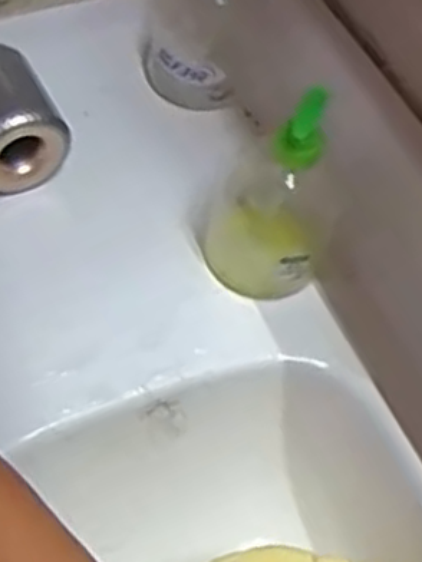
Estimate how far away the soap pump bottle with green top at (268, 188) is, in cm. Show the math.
Edge pixels: (317, 85), (244, 297)
Actual size ≈ 15.0 cm
Size in pixels = √((317 - 244)² + (297 - 85)²) = 224 px
Focal length ≈ 960 px
Depth = focal length × actual size / size in pixels = 960 × 15.0 / 224 = 64.3 cm
